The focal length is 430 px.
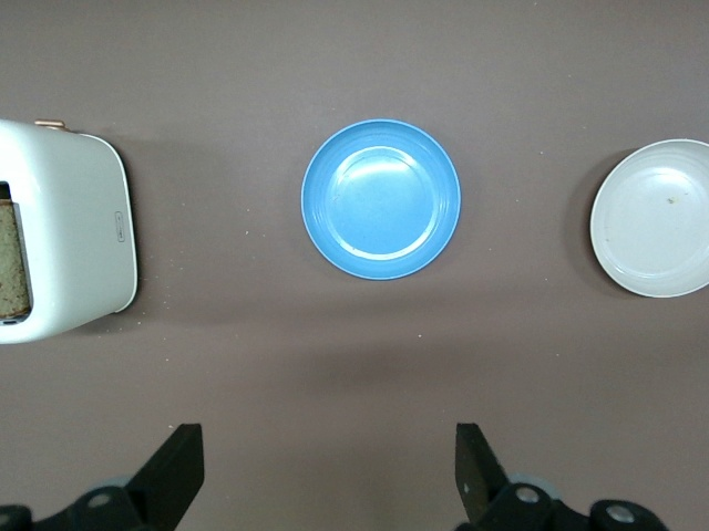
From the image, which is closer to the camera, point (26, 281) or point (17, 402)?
point (26, 281)

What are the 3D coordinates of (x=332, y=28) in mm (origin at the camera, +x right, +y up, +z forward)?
(-31, 300, 527)

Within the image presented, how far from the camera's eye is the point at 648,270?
55.3 cm

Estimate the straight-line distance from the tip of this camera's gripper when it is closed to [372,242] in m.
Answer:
0.408

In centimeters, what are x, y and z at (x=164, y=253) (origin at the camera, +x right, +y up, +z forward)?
(-26.0, 2.2, 57.5)

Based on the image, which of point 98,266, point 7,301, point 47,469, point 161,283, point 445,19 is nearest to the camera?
point 7,301

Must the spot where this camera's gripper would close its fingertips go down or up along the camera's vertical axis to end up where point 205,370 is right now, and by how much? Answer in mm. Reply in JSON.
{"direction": "down", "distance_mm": 78}

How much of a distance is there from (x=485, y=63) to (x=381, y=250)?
26.6 centimetres

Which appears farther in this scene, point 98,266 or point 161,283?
point 161,283

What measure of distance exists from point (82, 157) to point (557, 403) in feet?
2.214

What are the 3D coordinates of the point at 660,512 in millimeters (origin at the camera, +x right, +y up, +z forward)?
(440, -353, 620)

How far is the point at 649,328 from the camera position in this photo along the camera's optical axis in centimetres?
57.7

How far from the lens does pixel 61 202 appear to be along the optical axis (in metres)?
0.429

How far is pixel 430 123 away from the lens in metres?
0.542

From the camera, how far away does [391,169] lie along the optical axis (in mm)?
544

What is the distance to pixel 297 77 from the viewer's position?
0.537m

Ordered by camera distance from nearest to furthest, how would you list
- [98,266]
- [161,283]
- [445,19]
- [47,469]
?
[98,266] < [445,19] < [161,283] < [47,469]

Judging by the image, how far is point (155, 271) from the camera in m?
0.579

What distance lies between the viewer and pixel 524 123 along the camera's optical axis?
0.539 metres

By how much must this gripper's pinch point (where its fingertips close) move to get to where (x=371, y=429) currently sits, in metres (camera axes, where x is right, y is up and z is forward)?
(0.030, -0.165, 0.445)

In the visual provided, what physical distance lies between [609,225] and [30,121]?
2.483ft

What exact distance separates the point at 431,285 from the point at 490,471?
46.4cm

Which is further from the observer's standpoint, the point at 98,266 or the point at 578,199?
the point at 578,199

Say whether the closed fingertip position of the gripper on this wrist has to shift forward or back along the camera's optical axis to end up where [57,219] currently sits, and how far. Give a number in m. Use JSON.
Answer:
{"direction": "forward", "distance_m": 0.261}

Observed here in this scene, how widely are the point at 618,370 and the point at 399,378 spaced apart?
303 millimetres

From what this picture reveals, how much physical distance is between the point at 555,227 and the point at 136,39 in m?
0.585

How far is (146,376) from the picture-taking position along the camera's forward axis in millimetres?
604
